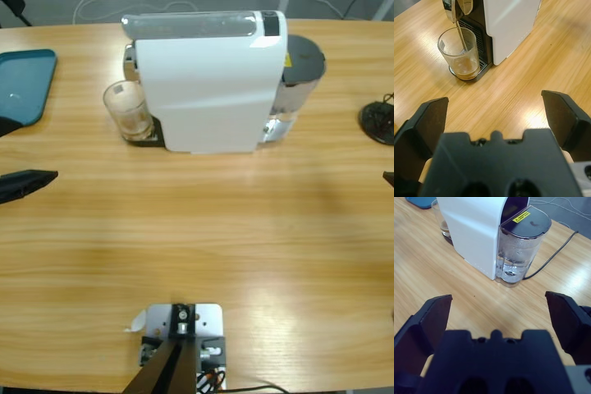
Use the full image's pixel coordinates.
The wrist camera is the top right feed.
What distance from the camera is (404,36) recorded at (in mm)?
398

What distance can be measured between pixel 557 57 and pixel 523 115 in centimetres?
20.4

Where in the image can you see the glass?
[459, 51]

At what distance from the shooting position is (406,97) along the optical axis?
31.1cm

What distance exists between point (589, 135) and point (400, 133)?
108mm

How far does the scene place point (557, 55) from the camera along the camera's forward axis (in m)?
0.35

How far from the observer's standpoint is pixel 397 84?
1.075 ft

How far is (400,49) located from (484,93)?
299 millimetres

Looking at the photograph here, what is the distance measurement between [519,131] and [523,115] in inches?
1.47

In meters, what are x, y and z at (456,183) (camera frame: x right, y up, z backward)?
(-0.012, -0.028, -0.039)

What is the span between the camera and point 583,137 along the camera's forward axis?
73 millimetres

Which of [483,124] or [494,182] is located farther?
[483,124]

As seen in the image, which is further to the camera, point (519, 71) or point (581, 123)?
point (519, 71)

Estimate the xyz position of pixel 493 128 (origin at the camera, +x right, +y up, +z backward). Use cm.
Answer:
(0.1, -6.9, -27.5)

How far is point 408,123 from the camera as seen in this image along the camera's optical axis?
0.07 metres

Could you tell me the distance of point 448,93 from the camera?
1.027 ft

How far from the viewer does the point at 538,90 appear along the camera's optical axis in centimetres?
31.2

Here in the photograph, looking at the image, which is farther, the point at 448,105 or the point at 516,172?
the point at 448,105
